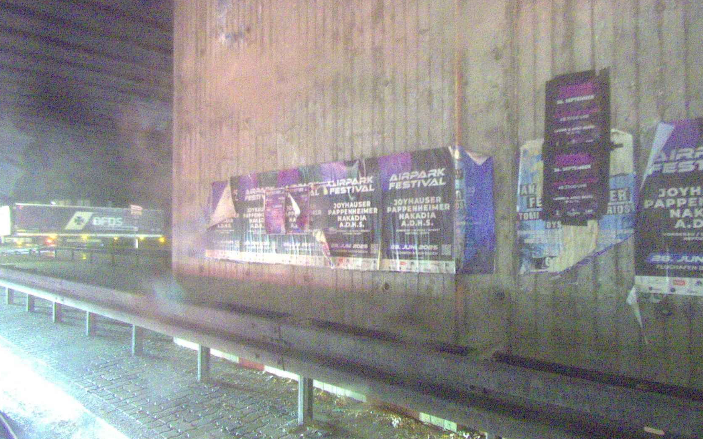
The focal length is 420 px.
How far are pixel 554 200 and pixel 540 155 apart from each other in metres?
0.28

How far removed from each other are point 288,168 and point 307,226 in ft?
1.85

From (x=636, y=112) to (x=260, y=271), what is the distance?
3.11 m

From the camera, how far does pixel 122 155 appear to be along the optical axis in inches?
742

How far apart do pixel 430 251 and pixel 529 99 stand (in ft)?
3.62

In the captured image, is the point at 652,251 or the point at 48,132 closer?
the point at 652,251

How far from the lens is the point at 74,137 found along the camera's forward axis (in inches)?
616

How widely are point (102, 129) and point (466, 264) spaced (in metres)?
15.4

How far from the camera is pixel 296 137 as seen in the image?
3727 mm

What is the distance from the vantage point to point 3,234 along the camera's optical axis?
40.2 meters

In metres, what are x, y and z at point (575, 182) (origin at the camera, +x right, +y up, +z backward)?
(1.23, 0.20, -2.34)

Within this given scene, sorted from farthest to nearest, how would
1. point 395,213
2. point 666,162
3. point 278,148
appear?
1. point 278,148
2. point 395,213
3. point 666,162

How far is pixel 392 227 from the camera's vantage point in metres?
3.08

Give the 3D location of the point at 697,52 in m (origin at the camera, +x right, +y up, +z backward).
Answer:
(1.66, 0.78, -2.05)

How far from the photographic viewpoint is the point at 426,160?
2922mm

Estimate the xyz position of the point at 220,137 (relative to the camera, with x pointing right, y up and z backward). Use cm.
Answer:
(-139, 84, -442)

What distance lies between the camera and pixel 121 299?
8.39 metres

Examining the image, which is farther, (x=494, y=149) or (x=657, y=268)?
(x=494, y=149)

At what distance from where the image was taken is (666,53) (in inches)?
83.1

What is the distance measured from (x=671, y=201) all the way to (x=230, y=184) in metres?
3.55

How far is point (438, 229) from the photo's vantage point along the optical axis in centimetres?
283

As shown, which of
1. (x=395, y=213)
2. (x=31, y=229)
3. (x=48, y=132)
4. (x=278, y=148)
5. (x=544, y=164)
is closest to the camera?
(x=544, y=164)

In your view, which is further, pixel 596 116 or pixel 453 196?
pixel 453 196
